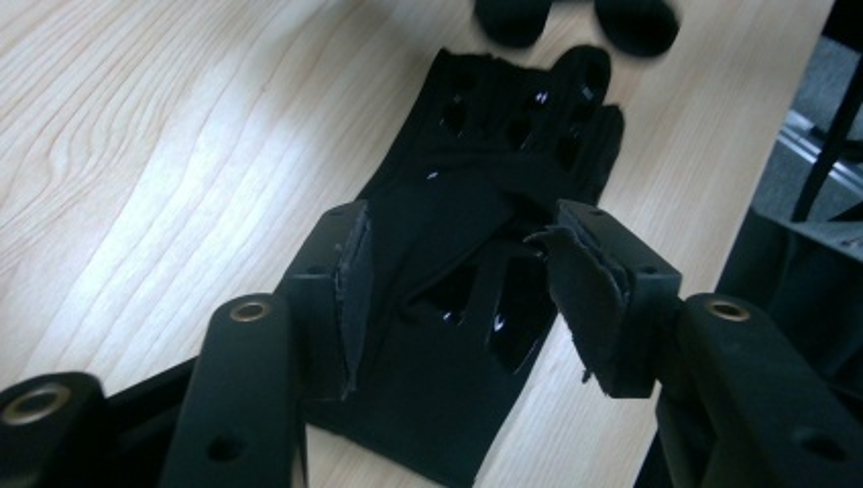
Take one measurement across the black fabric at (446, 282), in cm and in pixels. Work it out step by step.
True span ≈ 17.9 cm
Endpoints: (381, 452), (528, 69)
Span in pixels = √((528 − 381)² + (452 − 69)²) = 410 px
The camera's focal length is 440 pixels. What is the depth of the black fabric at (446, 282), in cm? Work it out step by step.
Depth = focal length × true span ÷ span in pixels = 440 × 17.9 ÷ 410 = 19.2 cm
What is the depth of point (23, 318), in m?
0.167
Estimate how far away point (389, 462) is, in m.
0.172
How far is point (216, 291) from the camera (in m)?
0.180
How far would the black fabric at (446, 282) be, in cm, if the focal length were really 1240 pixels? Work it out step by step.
Depth = focal length × true span ÷ span in pixels = 1240 × 17.9 ÷ 410 = 54.1 cm
